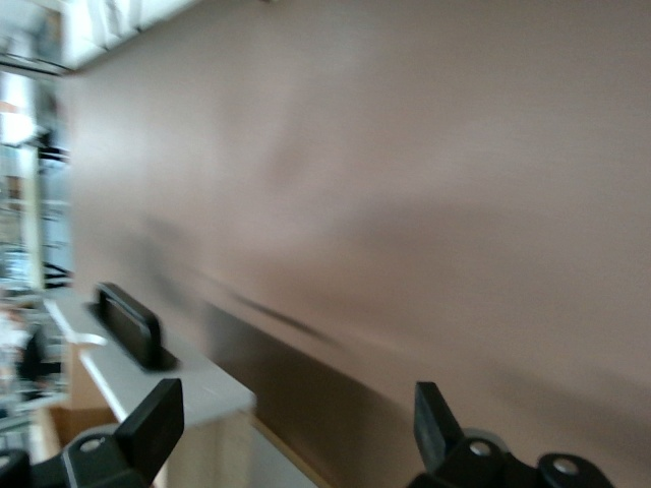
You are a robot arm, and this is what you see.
Of the two, the spot at (408, 125) and the spot at (622, 354), the farther is the spot at (408, 125).
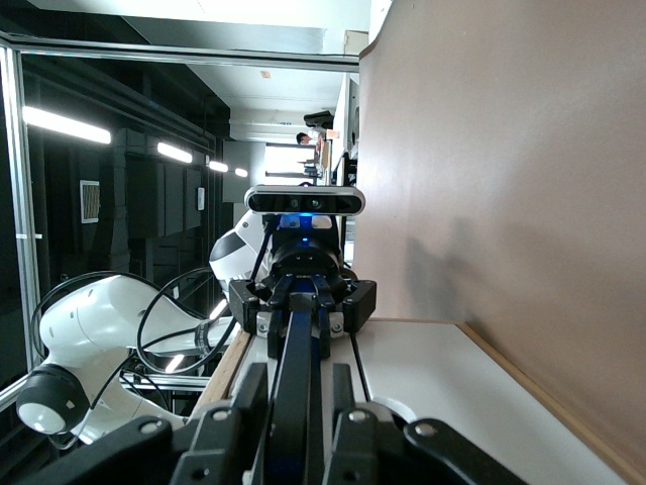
Of the two, the spot at (402, 232) and the spot at (316, 323), the farther is the spot at (402, 232).
